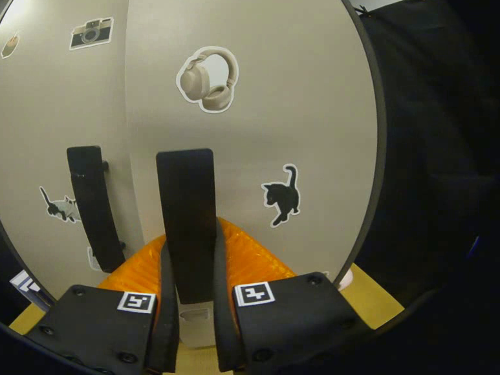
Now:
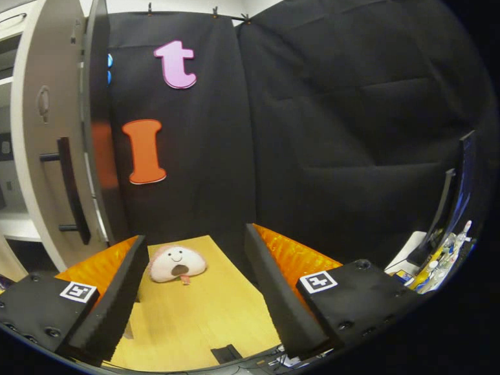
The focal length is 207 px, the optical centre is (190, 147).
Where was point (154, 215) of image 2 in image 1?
hidden
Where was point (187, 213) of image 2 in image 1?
hidden
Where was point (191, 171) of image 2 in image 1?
hidden
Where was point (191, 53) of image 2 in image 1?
hidden
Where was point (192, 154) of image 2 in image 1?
hidden
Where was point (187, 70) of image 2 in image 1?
hidden
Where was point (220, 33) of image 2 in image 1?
hidden
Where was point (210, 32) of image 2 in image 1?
hidden
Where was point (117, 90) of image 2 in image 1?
hidden
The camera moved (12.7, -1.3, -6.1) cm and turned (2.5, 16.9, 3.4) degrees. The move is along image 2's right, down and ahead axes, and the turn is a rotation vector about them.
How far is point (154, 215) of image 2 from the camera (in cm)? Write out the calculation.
Match in image 1: hidden, so can't triangulate
Estimated depth ≈ 100.9 cm
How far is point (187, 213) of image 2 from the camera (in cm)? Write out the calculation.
Match in image 1: hidden, so can't triangulate
Estimated depth ≈ 106.7 cm
